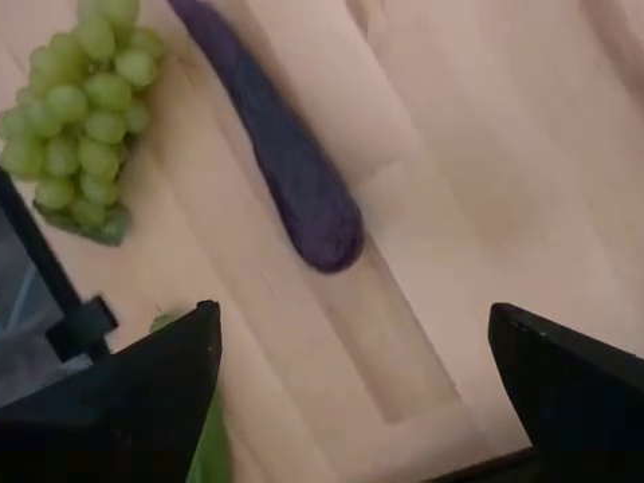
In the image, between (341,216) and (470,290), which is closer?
(341,216)

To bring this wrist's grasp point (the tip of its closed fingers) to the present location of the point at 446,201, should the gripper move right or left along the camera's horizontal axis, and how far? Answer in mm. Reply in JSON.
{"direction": "right", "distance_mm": 52}

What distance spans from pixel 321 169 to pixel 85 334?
208 mm

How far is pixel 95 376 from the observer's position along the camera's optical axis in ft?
0.22

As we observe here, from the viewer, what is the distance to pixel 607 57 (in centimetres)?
18.8

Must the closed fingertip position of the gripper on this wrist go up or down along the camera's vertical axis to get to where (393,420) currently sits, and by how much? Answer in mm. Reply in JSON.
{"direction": "down", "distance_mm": 83}

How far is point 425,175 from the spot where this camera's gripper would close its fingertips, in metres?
0.13

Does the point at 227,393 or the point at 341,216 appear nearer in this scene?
the point at 341,216

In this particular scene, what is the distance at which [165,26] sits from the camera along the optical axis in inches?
9.49

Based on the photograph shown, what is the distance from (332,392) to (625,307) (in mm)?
158

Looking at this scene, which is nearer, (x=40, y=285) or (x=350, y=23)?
(x=350, y=23)

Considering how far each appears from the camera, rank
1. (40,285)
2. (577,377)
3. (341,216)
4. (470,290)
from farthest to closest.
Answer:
(40,285) → (470,290) → (341,216) → (577,377)

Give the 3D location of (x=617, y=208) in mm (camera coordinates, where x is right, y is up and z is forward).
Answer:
(136, 15, 198)

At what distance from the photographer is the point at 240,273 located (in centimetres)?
25.7

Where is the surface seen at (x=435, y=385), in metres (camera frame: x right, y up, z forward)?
(0.062, -0.079, 0.237)

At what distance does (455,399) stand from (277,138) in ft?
0.55

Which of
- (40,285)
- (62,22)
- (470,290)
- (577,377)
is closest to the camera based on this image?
(577,377)

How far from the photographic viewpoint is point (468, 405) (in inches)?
9.19

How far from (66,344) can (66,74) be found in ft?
0.60

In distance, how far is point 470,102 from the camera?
20.7cm

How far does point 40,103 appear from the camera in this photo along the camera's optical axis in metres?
0.21

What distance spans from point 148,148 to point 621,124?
0.806ft

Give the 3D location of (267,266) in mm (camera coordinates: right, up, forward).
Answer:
(-31, -14, 251)

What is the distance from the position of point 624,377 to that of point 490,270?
6.13 inches

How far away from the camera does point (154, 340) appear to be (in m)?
0.08

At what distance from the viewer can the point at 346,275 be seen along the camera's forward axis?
9.40 inches

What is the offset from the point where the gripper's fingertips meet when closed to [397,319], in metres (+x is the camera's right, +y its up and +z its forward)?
(0.031, -0.023, 0.127)
